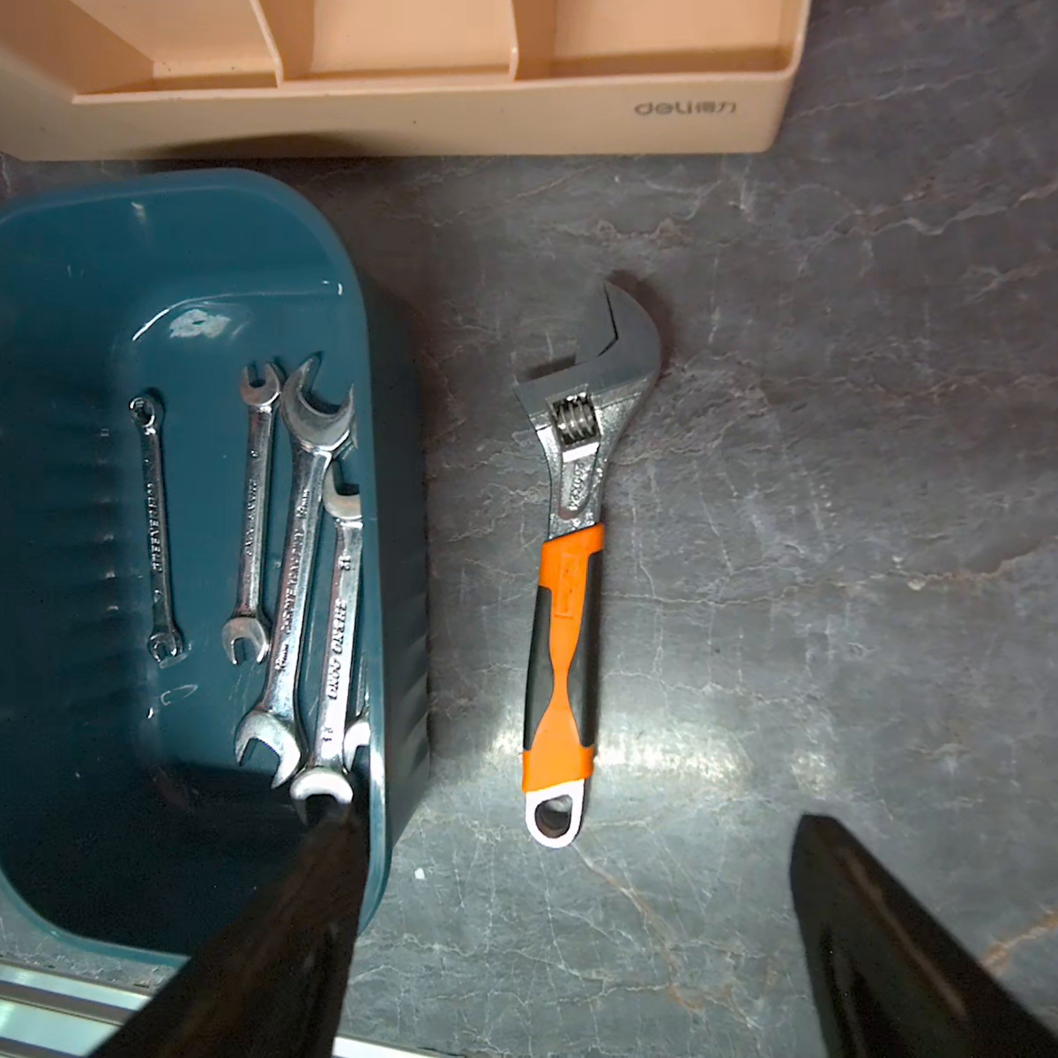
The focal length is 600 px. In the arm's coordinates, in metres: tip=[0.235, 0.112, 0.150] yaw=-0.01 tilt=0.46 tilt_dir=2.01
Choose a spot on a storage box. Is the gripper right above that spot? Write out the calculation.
Storage box: at (35, 549)
Going straight down, the gripper lands at: (648, 639)
Gap right in the image ≈ -0.241 m
Gap up in the image ≈ 0.030 m
Image right, in the arm's axes = (cos(yaw), sin(yaw)) = (cos(-0.01), sin(-0.01)) = (1.000, -0.010)
Image up, in the arm's axes = (-sin(yaw), cos(yaw)) = (0.010, 1.000)
Move = gap right × image right + gap up × image up = -0.241 × (1.000, -0.010) + 0.030 × (0.010, 1.000) = (-0.241, 0.032) m
New position = tip + move = (0.235, 0.112) + (-0.241, 0.032) = (-0.006, 0.144) m
Distance to move = √((-0.241)² + 0.032²) = 0.243 m
Lined up (within 0.02 m)? 0.243 ≥ 0.02, so no
